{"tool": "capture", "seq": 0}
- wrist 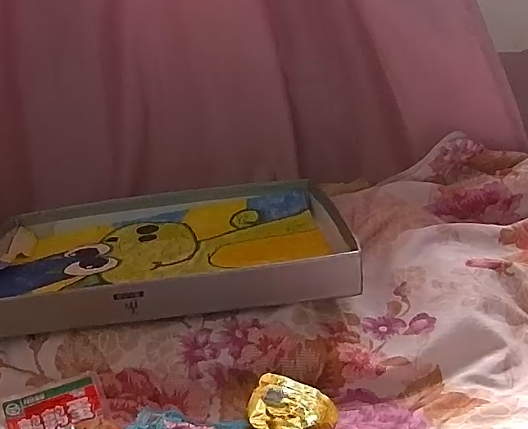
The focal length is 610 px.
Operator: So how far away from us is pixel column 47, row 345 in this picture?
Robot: 46.6cm
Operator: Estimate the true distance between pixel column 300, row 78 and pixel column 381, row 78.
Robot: 12.2cm
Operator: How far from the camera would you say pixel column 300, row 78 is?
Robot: 85.8cm
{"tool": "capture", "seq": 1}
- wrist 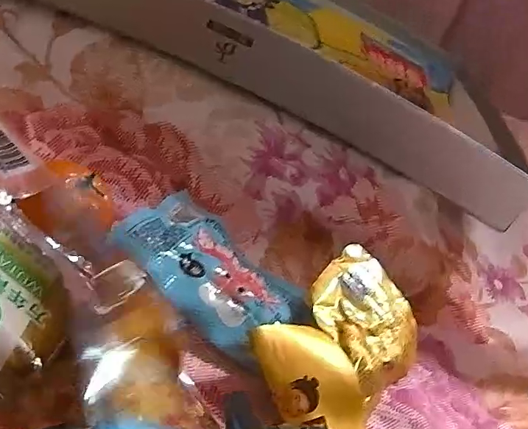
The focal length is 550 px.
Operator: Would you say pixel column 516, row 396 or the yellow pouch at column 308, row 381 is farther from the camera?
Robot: Pixel column 516, row 396
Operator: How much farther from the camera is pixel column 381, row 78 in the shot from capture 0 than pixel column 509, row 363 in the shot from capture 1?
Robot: 52.2cm
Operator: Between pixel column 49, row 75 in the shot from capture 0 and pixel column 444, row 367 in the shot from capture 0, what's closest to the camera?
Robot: Pixel column 444, row 367 in the shot from capture 0
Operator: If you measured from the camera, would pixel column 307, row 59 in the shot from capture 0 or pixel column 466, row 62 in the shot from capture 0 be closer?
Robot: Pixel column 466, row 62 in the shot from capture 0
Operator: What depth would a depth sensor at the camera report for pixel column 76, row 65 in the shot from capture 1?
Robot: 26.2cm
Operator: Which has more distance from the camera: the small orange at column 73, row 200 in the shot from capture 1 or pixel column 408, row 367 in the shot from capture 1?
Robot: Pixel column 408, row 367 in the shot from capture 1
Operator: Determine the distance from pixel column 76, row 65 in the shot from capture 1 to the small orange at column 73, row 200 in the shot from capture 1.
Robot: 12.0cm
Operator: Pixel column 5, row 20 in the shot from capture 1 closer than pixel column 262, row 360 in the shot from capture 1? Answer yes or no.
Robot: No
